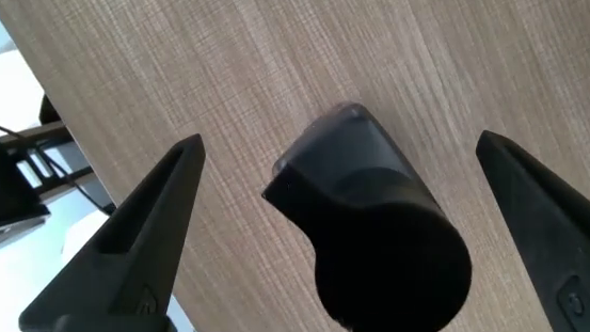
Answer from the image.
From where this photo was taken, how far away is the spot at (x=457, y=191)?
0.184 metres, roughly.
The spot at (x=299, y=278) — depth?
It's about 0.200 metres away.
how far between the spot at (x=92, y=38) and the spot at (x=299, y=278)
Somewhere around 0.173 metres.
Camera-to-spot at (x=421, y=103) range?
I'd estimate 0.179 metres.
